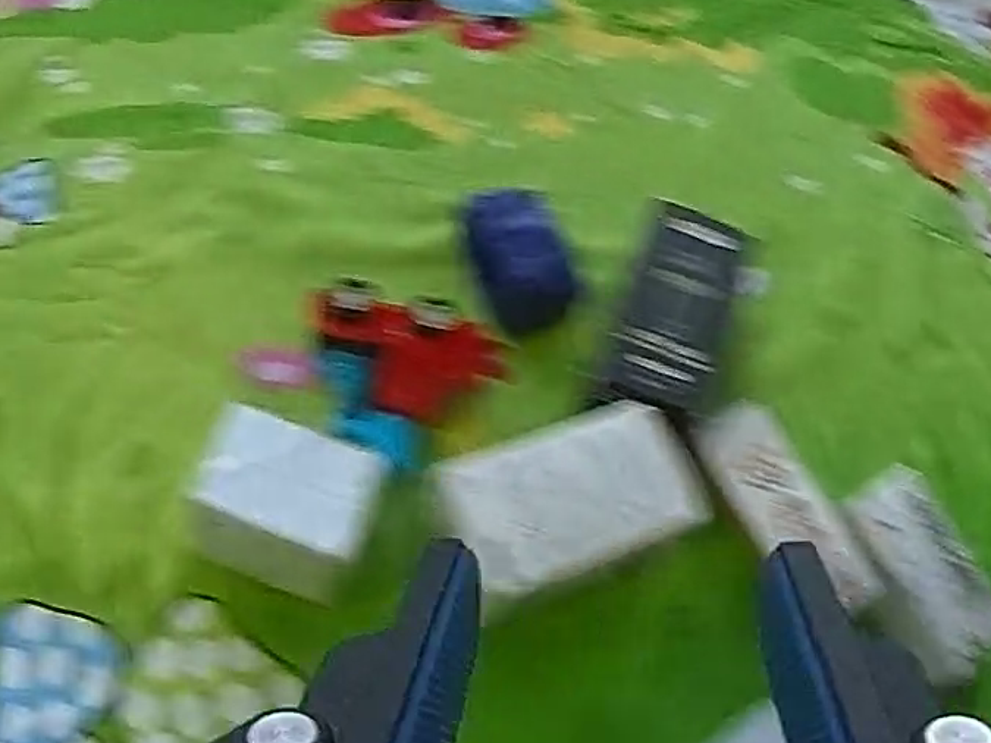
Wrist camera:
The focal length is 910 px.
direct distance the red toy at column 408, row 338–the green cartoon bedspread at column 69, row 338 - 11.9 centimeters
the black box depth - 29.6 centimeters
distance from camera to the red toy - 27.0 centimeters
